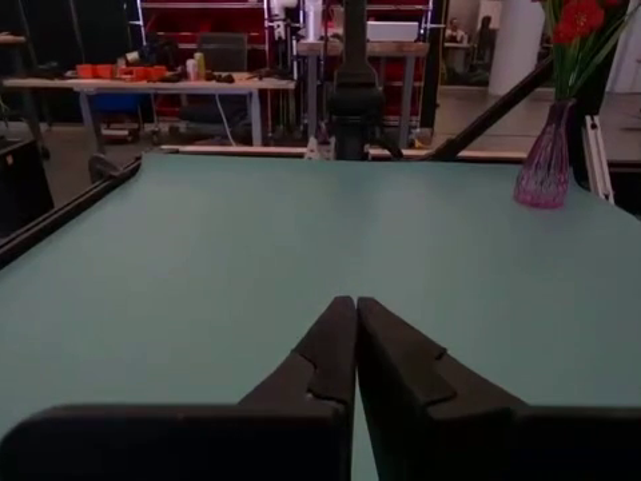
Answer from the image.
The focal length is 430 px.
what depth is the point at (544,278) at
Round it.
44 centimetres
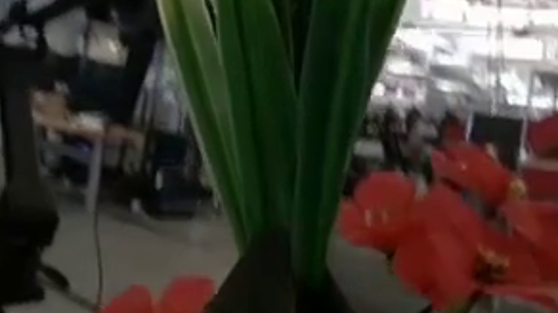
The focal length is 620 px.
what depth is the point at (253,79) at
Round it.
11 centimetres
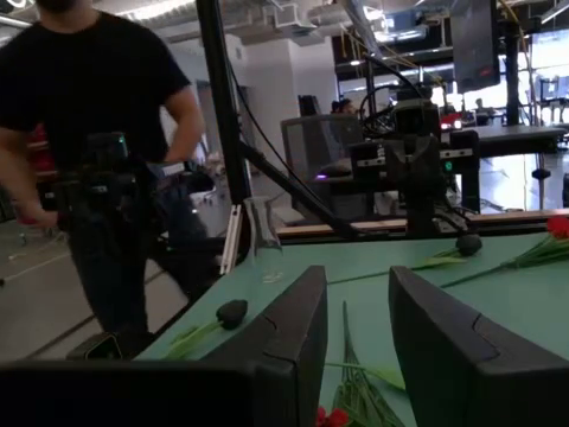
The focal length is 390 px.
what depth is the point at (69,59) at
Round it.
96 centimetres
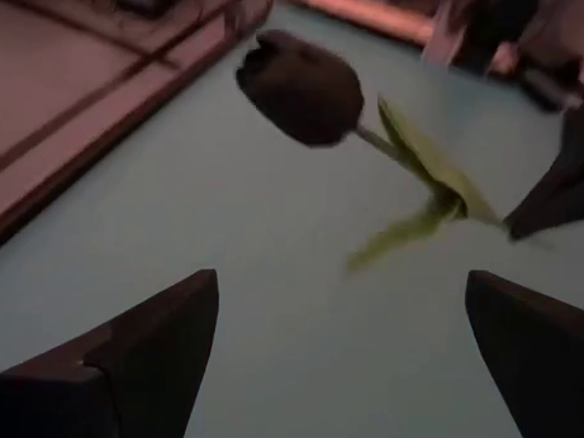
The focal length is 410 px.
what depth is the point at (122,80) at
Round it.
210 centimetres
